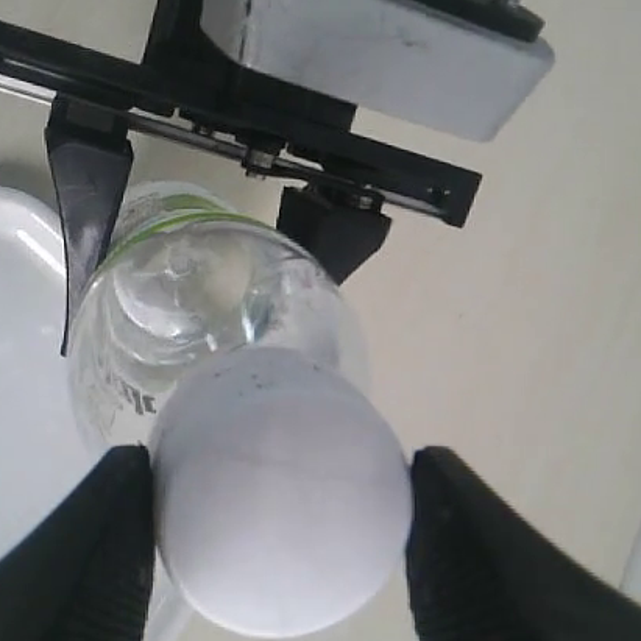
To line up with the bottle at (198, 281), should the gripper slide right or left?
left
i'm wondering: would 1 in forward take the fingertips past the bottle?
no
